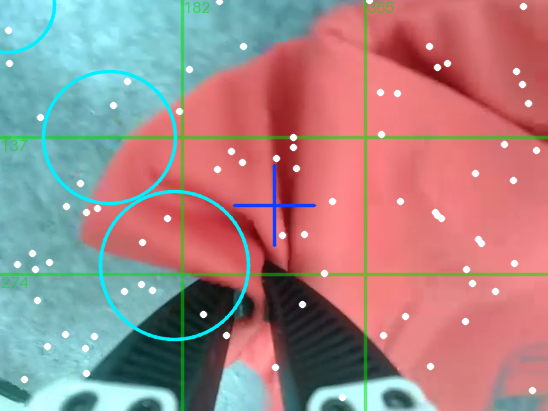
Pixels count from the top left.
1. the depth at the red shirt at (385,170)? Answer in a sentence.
The red shirt at (385,170) appears at a camera distance of 4.8 inches.
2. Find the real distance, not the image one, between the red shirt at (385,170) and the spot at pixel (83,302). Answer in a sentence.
The red shirt at (385,170) and the spot at pixel (83,302) are 5.7 inches apart.
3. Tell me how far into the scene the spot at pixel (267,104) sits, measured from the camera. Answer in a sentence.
The camera's distance to the spot at pixel (267,104) comes out to 4.4 inches.
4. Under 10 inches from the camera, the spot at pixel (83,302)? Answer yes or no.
yes
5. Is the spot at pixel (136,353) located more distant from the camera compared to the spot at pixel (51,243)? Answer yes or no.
no
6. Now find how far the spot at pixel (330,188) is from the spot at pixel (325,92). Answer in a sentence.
Going straight from the spot at pixel (325,92) to the spot at pixel (330,188) covers 1.2 inches.
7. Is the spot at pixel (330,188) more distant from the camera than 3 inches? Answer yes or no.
yes
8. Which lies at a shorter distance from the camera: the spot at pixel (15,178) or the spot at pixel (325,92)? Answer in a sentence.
Looking at the spot at pixel (15,178) and the spot at pixel (325,92), the camera sits closer to the spot at pixel (325,92).
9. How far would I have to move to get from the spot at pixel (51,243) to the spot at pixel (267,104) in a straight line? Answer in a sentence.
A string stretched from the spot at pixel (51,243) to the spot at pixel (267,104) would measure 4.3 inches.
